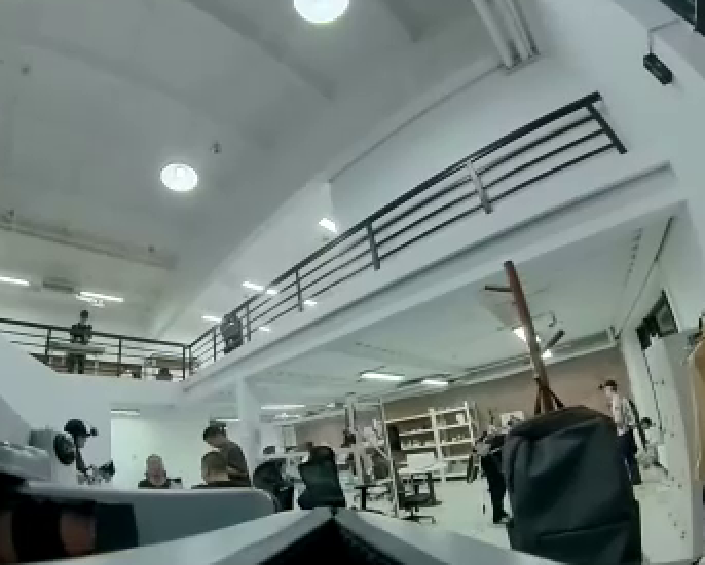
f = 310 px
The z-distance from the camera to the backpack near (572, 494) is 0.51 m.
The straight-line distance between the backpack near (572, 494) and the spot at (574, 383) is 6.35 m.
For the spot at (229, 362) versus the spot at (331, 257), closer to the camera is the spot at (331, 257).
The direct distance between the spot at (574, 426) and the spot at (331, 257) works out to 3.66 m.
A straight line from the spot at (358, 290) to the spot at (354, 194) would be 1.67 m long.
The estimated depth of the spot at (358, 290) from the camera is 3.32 m.
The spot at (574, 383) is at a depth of 5.26 m.
